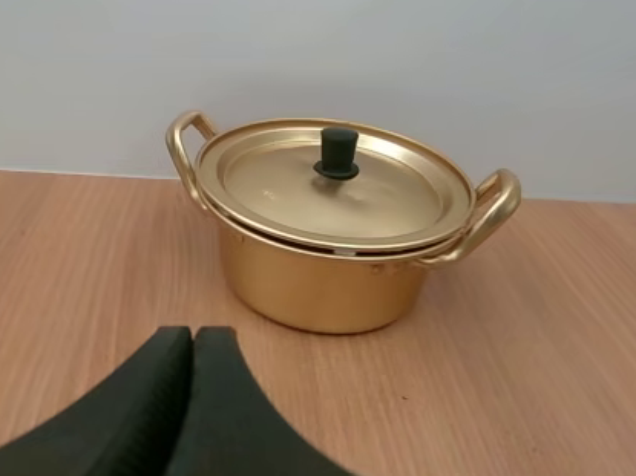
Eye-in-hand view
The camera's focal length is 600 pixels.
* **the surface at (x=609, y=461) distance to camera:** 12 inches
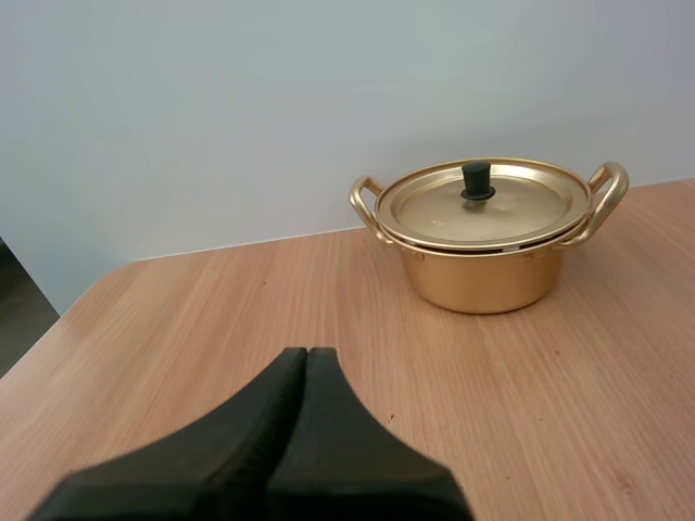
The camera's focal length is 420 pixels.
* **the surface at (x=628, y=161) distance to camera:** 18 inches
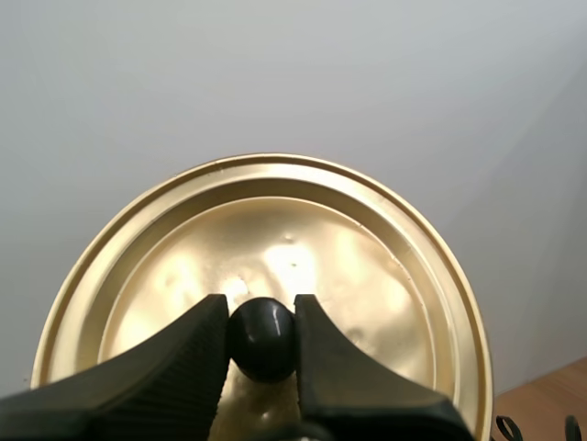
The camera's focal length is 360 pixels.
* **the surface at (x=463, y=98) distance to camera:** 19 inches
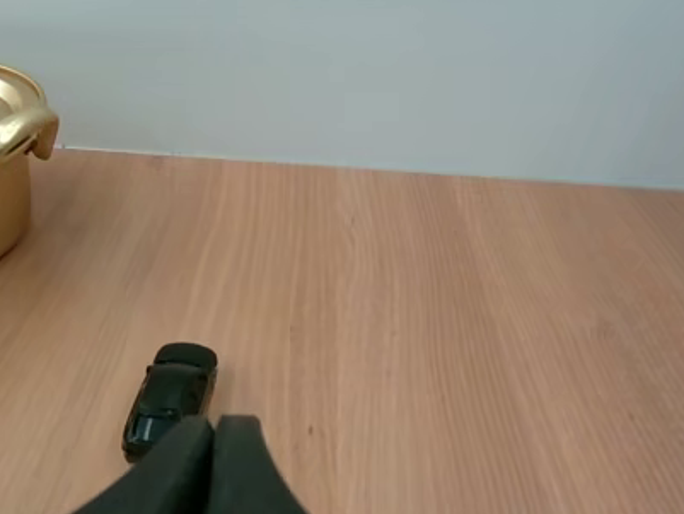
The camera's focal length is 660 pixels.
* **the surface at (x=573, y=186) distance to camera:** 19 inches
